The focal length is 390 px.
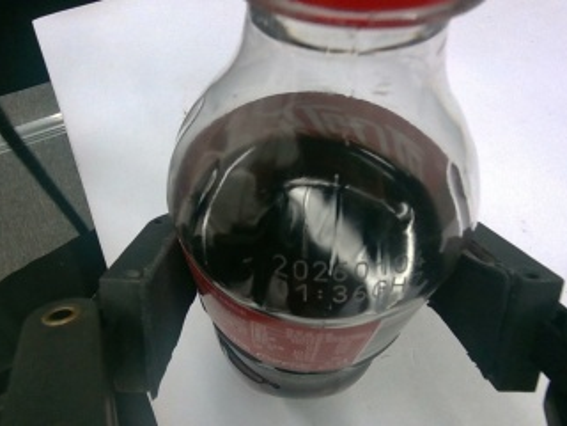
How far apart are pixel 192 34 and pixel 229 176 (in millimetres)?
306

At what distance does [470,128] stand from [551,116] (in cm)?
5.8

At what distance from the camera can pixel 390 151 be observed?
0.226 ft

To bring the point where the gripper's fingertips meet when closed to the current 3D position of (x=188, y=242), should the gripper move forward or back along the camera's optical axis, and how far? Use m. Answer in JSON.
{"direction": "back", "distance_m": 0.035}

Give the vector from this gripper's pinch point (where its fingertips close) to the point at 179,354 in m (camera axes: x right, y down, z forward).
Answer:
(-0.055, 0.060, 0.068)

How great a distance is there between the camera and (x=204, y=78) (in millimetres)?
296

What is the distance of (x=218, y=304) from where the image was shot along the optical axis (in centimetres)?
8.1

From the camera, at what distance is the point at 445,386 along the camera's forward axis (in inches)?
6.71

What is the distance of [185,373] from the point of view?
0.176 m

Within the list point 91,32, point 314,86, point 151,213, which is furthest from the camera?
point 91,32

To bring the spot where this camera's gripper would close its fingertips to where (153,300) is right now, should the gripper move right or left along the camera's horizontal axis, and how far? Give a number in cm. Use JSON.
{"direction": "left", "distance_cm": 3.1}

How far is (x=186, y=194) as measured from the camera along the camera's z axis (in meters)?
0.077

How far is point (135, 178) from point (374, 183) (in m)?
0.206

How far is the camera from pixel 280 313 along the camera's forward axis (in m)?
0.072

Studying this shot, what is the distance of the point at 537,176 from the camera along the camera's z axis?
0.236m

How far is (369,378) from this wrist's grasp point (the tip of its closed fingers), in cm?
9.6

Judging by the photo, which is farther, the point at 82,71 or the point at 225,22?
the point at 225,22

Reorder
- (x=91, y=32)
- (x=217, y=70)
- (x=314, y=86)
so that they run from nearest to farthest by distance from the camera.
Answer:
(x=314, y=86)
(x=217, y=70)
(x=91, y=32)

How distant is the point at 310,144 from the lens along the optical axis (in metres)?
0.069

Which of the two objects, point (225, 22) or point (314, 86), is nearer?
point (314, 86)

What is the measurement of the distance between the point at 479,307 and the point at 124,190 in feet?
0.692

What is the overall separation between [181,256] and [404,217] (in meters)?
0.051

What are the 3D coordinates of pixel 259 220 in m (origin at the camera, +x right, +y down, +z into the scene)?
(-0.004, 0.001, 0.071)

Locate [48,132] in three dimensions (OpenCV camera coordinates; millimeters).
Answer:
(-621, -213, 996)

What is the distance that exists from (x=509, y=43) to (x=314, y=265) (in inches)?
13.25

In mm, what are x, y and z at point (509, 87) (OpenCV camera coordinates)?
(165, -91, 284)

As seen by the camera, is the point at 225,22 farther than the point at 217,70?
Yes
